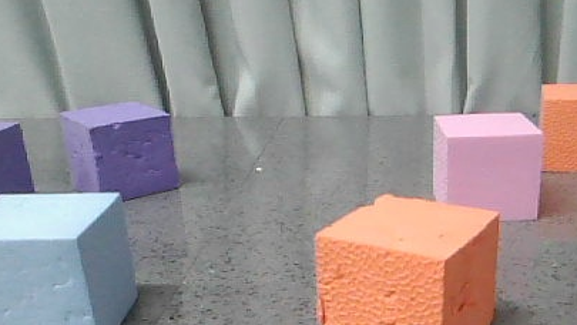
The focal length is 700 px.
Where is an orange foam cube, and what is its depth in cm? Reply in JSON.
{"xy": [405, 262], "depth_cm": 27.4}
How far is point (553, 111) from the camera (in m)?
0.551
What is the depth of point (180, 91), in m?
0.762
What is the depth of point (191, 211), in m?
0.496
